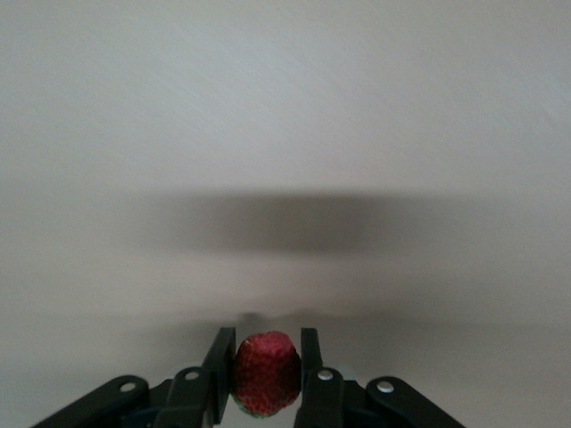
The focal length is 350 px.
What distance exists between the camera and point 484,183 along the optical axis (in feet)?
0.546

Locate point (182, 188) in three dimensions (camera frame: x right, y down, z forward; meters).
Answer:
(-0.051, -0.014, 0.166)

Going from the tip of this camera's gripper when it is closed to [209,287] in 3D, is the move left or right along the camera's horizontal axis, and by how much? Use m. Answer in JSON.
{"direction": "left", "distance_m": 0.030}

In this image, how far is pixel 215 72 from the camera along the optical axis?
0.514ft

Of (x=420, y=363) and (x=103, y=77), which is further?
(x=420, y=363)

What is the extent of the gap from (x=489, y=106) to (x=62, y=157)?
20.3 centimetres

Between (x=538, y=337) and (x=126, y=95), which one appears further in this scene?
(x=538, y=337)

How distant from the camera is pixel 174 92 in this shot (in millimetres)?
158

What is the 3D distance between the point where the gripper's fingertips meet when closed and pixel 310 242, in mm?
55

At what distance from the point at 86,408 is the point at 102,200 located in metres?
0.099

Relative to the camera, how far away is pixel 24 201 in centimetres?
16.6

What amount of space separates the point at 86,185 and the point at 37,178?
2.3 cm

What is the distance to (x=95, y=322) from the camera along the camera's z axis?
6.97 inches

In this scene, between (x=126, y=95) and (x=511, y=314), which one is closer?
(x=126, y=95)

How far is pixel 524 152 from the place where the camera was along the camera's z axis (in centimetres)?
16.4

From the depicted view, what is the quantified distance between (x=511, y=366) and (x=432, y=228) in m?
0.090

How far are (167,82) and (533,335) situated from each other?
0.223 meters

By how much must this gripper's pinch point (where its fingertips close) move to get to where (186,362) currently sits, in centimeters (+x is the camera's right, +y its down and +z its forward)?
(-4.4, 1.4, 1.7)

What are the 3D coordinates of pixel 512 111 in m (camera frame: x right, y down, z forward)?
(0.105, -0.050, 0.161)

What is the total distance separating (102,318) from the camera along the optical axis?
0.580 ft

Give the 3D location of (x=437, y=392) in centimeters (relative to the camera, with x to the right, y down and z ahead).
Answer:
(8.1, 9.5, 18.6)

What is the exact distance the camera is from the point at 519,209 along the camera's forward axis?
0.554ft

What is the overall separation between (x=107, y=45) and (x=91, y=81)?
1.8cm

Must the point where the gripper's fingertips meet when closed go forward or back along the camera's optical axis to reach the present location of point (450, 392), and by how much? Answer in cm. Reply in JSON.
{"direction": "forward", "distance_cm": 2.2}

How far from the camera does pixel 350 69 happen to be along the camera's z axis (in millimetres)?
157
